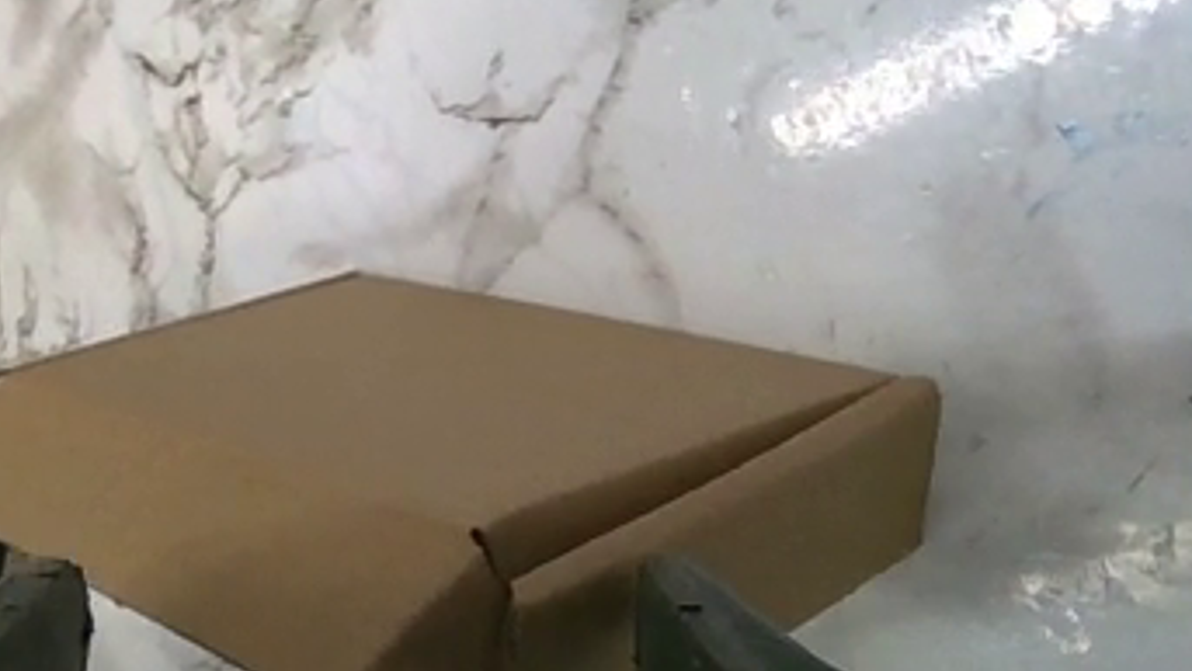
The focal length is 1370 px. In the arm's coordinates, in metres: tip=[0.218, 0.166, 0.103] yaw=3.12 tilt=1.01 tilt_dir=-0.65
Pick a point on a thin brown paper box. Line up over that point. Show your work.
Thin brown paper box: at (384, 491)
Going straight down, the gripper lands at: (359, 593)
Gap right in the image ~ -0.010 m
Gap up in the image ~ 0.006 m
Image right, in the arm's axes = (cos(yaw), sin(yaw)) = (cos(3.12), sin(3.12)) = (-1.000, 0.022)
Image up, in the arm's axes = (-sin(yaw), cos(yaw)) = (-0.022, -1.000)
Move = gap right * image right + gap up * image up = -0.010 * (-1.000, 0.022) + 0.006 * (-0.022, -1.000) = (0.010, -0.006) m
New position = tip + move = (0.218, 0.166) + (0.010, -0.006) = (0.228, 0.160) m
Length of the move = sqrt(0.010**2 + (-0.006)**2) = 0.012 m
Lined up before moving (within 0.02 m)? 0.012 < 0.02, so yes
